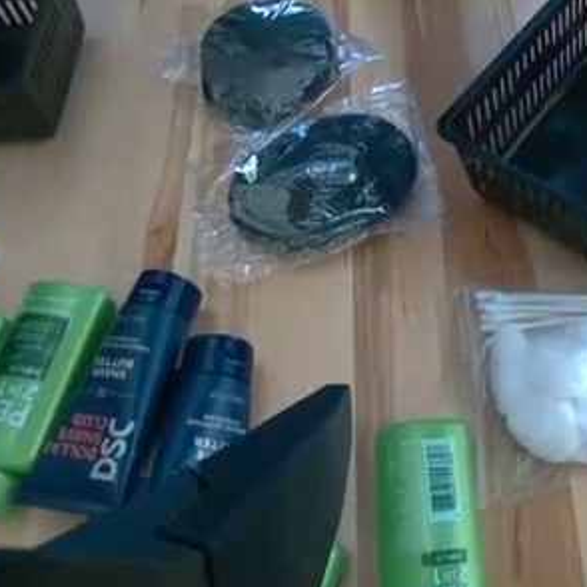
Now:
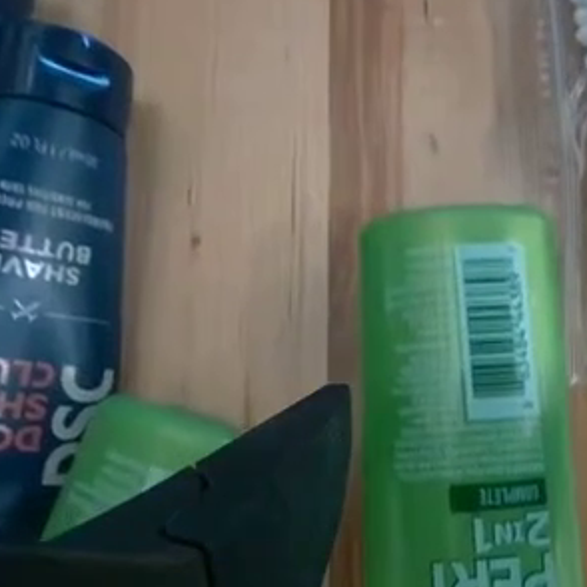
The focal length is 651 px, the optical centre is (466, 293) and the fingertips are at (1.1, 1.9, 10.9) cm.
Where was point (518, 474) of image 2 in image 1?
[453, 547]
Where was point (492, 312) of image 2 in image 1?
[440, 471]
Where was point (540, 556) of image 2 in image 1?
[464, 586]
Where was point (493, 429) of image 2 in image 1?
[441, 526]
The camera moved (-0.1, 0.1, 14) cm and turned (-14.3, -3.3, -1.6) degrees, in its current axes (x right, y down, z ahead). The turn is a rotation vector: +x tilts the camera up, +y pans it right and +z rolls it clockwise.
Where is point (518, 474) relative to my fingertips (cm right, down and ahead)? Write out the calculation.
Match in image 1: (453, 547)
Lens distortion: small
Corrected for the turn = (453, 547) rotated by (14.3, 3.3, 1.6) degrees = (486, 373)
Parallax in y = 373 − 474 = -101 px
Pixels from centre = 373 − 293 = 80 px
Depth = (focal length × move down − pixels from centre × move ahead) / parallax = (651 × 0.1 − 80 × 14) / (-101) = (65.1 − 1120) / (-101) = -1054.9 / (-101) = 10.4 cm
Right of the camera = (x − centre x) × depth / focal length = (518 − 466) × 10.4 / 651 = 0.8 cm
Down from the camera = (y − centre y) × depth / focal length = (474 − 293) × 10.4 / 651 = 2.9 cm
From the fingertips = (right, down, depth) − fingertips = (0.8, 2.9, 10.4) − (1.1, 1.9, 10.9) = (-0.3, 1.0, -0.5) cm
Between the fingers? yes
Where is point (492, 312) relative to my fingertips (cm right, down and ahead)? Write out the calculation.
Match in image 1: (440, 471)
Lens distortion: small, but the parallax is too slight for a reliable depth
Depth by eye ≈ 11.0 cm
Right of the camera = (x − centre x) × depth / focal length = (492 − 466) × 11.0 / 651 = 0.4 cm
Down from the camera = (y − centre y) × depth / focal length = (312 − 293) × 11.0 / 651 = 0.3 cm
From the fingertips = (right, down, depth) − fingertips = (0.4, 0.3, 11.0) − (1.1, 1.9, 10.9) = (-0.7, -1.6, 0.1) cm
Between the fingers? maybe
